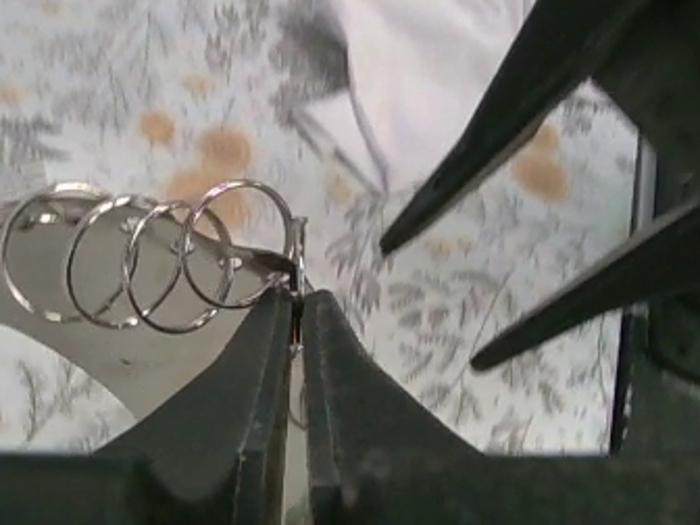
How much is the distance from the surface at (x=180, y=505) to the surface at (x=269, y=394)?
Options: 5.4 centimeters | 10.2 centimeters
5.4 centimeters
The surface at (x=480, y=509) and the surface at (x=278, y=313): which one is nearer to the camera?
Options: the surface at (x=278, y=313) | the surface at (x=480, y=509)
the surface at (x=480, y=509)
Give the depth of the surface at (x=380, y=9) relative to the camera.
Options: 8.0 centimeters | 49.0 centimeters | 26.8 centimeters | 14.7 centimeters
49.0 centimeters
Could you tell me how far apart the surface at (x=278, y=313) and the surface at (x=51, y=40) really are?
Options: 19.2 centimeters | 5.1 centimeters | 9.9 centimeters | 37.2 centimeters
37.2 centimeters
farther from camera: the surface at (x=530, y=32) than the surface at (x=51, y=40)?
Options: Yes | No
No
Say the depth of the surface at (x=269, y=394).
Options: 9.8 centimeters | 18.5 centimeters
9.8 centimeters
